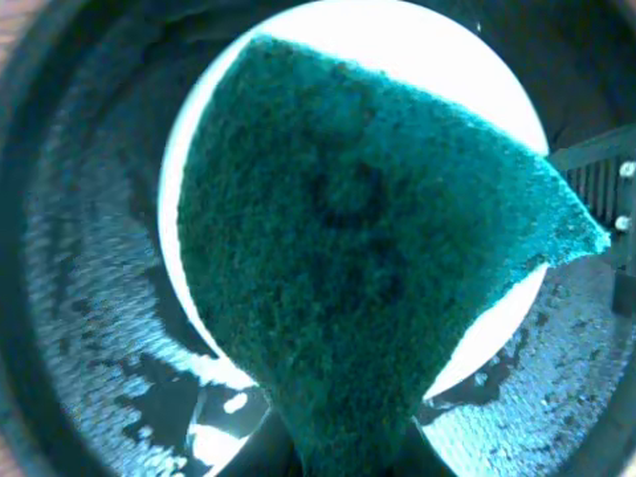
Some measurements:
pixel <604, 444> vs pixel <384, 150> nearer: pixel <384, 150>
